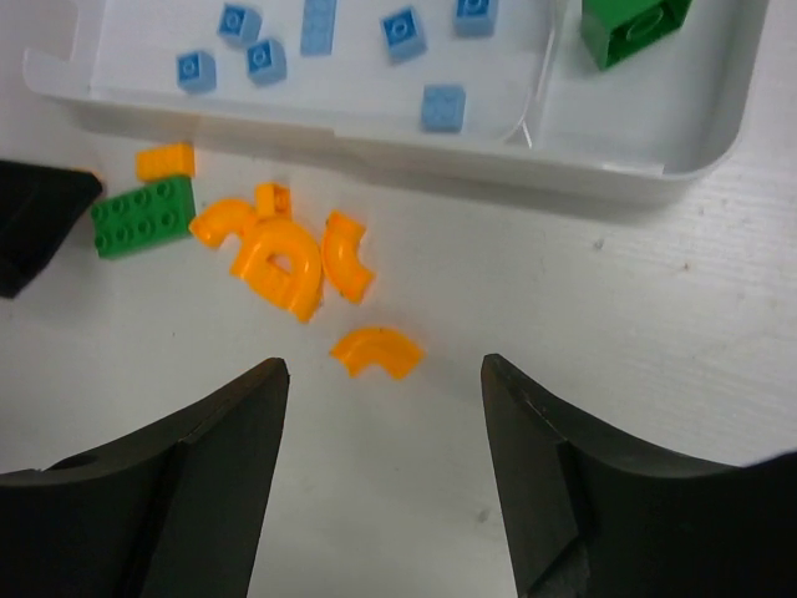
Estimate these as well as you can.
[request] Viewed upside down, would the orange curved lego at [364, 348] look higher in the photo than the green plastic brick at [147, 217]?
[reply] yes
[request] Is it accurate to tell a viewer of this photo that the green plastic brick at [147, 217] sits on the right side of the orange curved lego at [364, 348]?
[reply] no
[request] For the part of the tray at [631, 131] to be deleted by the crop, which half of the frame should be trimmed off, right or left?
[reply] right
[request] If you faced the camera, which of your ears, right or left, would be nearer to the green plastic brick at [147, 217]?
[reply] right
